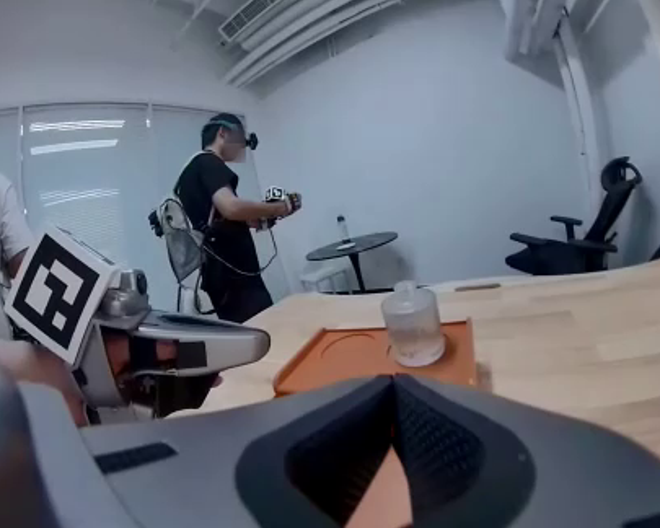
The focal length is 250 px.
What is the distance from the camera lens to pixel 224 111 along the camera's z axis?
237.4 centimetres

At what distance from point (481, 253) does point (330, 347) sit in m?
2.031

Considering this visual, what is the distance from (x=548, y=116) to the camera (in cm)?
124.2

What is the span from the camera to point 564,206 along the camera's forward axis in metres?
1.364

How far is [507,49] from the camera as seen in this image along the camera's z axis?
3.815 feet

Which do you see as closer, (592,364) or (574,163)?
(592,364)

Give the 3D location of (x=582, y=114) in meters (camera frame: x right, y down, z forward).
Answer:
(1.461, -0.919, 0.835)

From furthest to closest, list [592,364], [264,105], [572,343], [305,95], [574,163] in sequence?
1. [264,105]
2. [305,95]
3. [574,163]
4. [572,343]
5. [592,364]

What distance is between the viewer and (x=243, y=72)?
89.17 inches

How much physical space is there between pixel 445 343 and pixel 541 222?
203.3 cm

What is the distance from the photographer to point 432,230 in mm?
2093

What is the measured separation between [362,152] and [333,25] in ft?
4.078

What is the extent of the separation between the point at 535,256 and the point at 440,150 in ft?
4.037

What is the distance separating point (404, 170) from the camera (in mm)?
2065

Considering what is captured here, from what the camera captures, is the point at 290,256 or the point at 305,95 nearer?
the point at 305,95

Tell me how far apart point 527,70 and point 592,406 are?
92.67 inches

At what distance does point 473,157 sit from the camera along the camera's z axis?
169.4 centimetres

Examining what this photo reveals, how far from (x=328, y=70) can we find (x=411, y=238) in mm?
1948

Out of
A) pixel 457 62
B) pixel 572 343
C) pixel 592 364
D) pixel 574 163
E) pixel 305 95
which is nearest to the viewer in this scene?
pixel 592 364

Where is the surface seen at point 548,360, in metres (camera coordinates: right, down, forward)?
(0.295, 0.144, 0.247)

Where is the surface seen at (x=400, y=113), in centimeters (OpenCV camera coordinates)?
(57.5, -136.1, 192.5)

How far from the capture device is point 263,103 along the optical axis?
2702 mm
